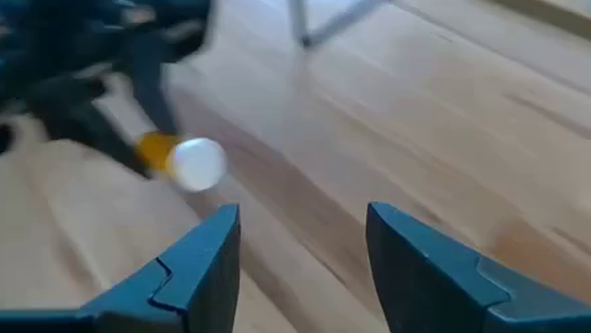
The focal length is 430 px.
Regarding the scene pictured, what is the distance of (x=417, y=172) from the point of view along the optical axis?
348 mm

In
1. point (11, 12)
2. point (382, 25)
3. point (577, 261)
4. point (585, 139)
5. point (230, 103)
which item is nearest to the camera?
point (11, 12)

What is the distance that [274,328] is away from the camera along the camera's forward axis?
0.288 meters

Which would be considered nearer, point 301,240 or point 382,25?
point 301,240

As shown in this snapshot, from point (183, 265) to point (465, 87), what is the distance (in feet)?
1.235

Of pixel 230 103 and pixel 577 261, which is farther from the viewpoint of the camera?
pixel 230 103

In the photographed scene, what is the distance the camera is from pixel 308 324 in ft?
0.944

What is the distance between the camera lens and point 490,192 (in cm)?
33.2

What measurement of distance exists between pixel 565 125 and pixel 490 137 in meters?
0.061

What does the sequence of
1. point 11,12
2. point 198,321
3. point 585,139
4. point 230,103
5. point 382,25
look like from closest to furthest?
point 198,321 < point 11,12 < point 585,139 < point 230,103 < point 382,25

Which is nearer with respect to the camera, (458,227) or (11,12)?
(11,12)

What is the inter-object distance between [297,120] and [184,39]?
0.142 meters

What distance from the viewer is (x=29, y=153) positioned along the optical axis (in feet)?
1.306

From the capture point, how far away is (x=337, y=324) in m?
0.286

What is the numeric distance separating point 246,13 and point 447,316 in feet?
1.554

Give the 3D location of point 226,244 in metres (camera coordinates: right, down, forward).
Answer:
(-0.013, 0.015, 0.082)

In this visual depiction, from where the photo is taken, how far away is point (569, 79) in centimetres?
38.9

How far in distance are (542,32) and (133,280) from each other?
1.543 feet

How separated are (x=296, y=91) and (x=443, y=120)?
13.6 centimetres

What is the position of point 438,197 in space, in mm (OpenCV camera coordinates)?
(107, 23, 333)

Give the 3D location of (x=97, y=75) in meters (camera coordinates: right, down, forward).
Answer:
(-0.120, -0.055, 0.252)

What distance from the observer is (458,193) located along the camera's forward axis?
0.334 metres

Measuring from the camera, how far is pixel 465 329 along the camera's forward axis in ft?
0.221
